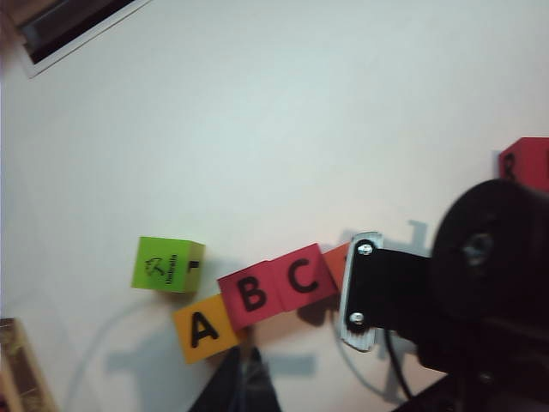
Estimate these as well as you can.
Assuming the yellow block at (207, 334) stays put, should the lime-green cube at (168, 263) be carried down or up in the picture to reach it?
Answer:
down
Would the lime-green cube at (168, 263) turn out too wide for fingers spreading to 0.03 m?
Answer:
yes
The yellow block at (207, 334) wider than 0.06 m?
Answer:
no
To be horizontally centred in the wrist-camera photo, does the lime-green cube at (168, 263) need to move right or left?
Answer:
right
